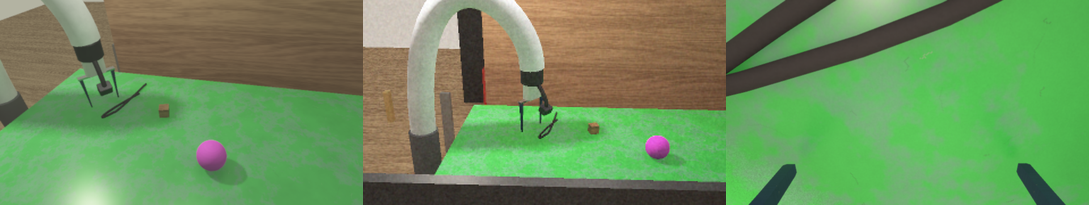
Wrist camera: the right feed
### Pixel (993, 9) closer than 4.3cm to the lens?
No

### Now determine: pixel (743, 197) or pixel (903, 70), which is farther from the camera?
Pixel (743, 197)

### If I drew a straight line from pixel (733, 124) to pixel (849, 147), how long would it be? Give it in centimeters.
4.3cm

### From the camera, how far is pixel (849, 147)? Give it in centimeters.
9.2cm

